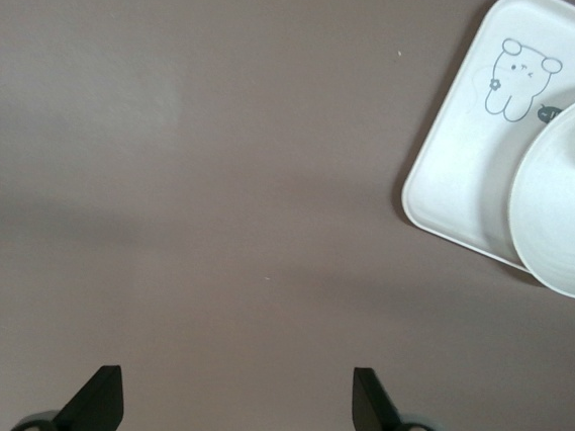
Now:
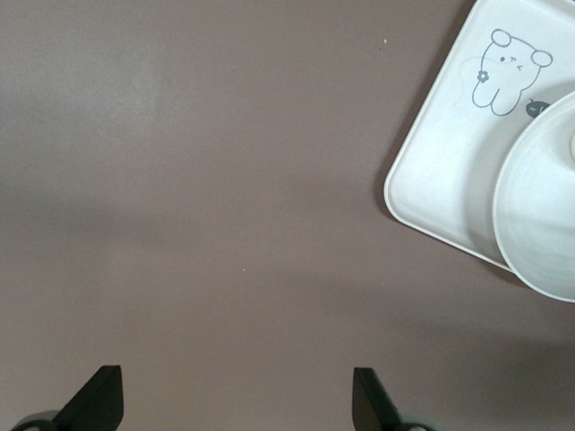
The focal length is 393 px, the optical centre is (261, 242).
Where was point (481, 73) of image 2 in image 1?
[493, 81]
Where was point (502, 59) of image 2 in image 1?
[513, 67]
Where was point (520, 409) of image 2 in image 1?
[540, 406]
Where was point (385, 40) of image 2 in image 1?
[399, 53]
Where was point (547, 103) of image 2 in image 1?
[558, 108]
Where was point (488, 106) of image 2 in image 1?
[501, 113]
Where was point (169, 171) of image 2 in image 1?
[192, 185]
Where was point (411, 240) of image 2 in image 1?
[429, 244]
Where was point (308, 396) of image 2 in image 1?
[332, 400]
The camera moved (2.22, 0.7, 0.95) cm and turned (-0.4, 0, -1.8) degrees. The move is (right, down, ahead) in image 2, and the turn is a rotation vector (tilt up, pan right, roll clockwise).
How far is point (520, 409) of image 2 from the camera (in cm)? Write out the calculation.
Match in image 1: (540, 406)
Lens distortion: small
With the camera's turn undone = (540, 406) rotated by (0.4, 0, 1.8) degrees = (534, 411)
Shift in x = 534 - 520 = 14 px
Pixels from centre = 534 - 261 = 273 px
Depth = (focal length * move right - pixels from centre * move ahead) / shift = (393 * 2.22 - 273 * 0.95) / 14 = (872.46 - 259.35) / 14 = 613.11 / 14 = 43.8 cm
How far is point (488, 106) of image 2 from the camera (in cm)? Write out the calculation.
Match in image 1: (501, 113)
Lens distortion: small
With the camera's turn undone = (501, 113) rotated by (0.4, 0, 1.8) degrees = (506, 118)
Shift in x = 506 - 488 = 18 px
Pixels from centre = 506 - 261 = 245 px
Depth = (focal length * move right - pixels from centre * move ahead) / shift = (393 * 2.22 - 245 * 0.95) / 18 = (872.46 - 232.75) / 18 = 639.71 / 18 = 35.5 cm
